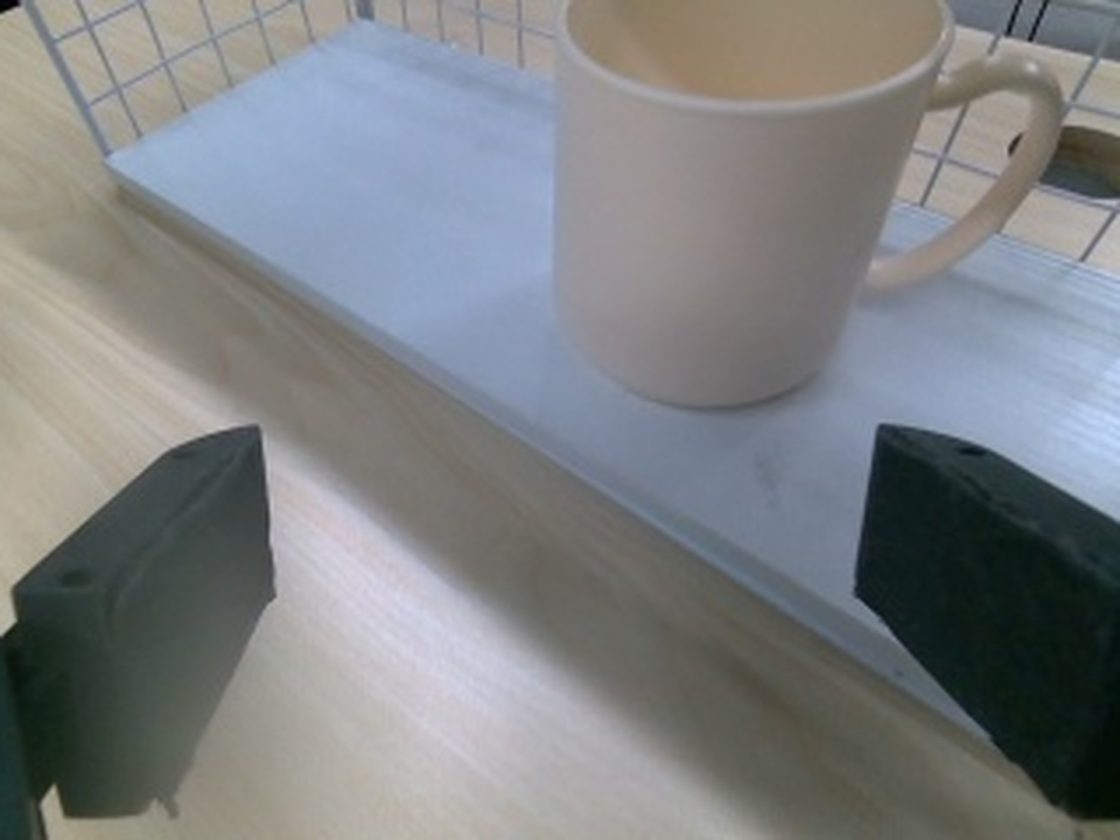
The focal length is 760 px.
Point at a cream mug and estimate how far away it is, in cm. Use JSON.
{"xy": [782, 141], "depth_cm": 14.3}
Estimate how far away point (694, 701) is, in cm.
17.8
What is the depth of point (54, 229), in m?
0.318
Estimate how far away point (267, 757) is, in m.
0.178
